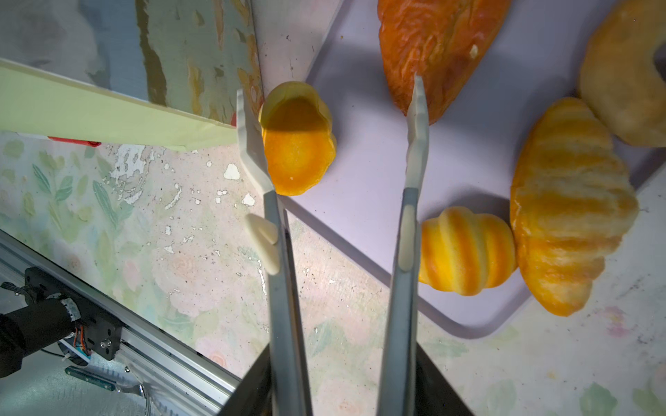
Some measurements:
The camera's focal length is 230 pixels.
Say whether the arm needs to shift left or right to align with the yellow-orange croissant at pixel (574,204). right
Relative to my fingertips, how far to the side is the smaller yellow pastry at pixel (468,249)? Answer in centimetres. Number only. Use signs: + is right. 9.8
What advance is still needed to bring the fingertips level with the smaller yellow pastry at pixel (468,249)? Answer in centimetres. Number only. 8.3
Before grasping, in my camera's picture, do I need to go up or down to point straight at the yellow-orange croissant at pixel (574,204)? up
